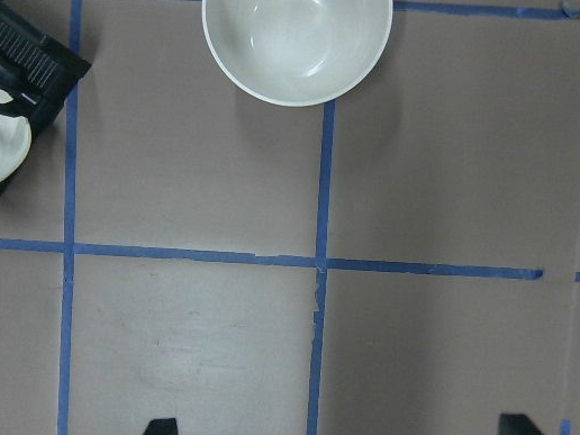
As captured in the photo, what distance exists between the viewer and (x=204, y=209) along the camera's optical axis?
0.490 m

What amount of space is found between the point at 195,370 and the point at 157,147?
0.214 m

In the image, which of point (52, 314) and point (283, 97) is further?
point (52, 314)

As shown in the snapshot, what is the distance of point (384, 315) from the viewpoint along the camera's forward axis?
486mm

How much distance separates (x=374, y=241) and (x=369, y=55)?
16.5cm

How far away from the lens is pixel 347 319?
48.8 cm

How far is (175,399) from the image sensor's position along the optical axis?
49.6 centimetres

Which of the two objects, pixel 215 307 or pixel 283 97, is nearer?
pixel 283 97

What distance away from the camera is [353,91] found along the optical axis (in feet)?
1.577

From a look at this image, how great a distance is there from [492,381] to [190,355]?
288 millimetres

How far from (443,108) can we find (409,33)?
0.075 meters

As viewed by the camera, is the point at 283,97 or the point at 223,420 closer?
the point at 283,97

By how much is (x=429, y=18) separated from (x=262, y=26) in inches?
5.99

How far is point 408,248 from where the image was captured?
19.04 inches

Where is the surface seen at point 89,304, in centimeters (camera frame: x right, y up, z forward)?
(-19.2, -8.3, 49.6)

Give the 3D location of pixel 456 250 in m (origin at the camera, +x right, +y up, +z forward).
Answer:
(0.155, -0.030, 0.482)

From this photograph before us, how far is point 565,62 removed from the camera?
47.3cm

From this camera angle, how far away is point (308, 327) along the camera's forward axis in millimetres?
490

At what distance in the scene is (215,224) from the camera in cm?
49.0

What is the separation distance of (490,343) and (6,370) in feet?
1.527

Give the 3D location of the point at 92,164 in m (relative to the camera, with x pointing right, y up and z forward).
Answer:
(-0.185, 0.049, 0.492)
